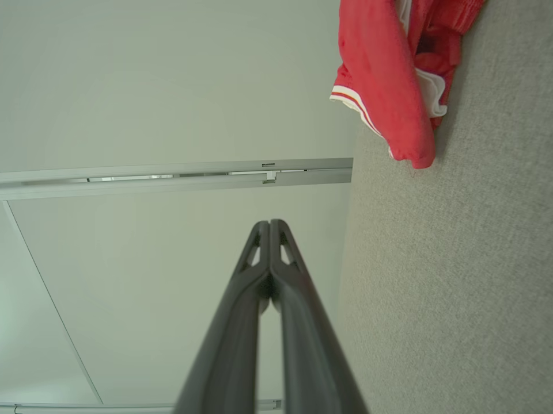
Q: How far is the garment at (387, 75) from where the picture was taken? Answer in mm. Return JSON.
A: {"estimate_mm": 173}
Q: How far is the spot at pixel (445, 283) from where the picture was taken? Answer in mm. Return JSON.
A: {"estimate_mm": 187}
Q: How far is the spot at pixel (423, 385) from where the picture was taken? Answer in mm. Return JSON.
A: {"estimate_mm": 219}
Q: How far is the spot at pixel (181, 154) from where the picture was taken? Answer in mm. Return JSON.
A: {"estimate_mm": 453}
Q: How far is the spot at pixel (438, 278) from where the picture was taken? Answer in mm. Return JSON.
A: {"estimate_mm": 194}
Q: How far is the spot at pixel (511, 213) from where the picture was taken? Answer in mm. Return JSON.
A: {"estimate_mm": 141}
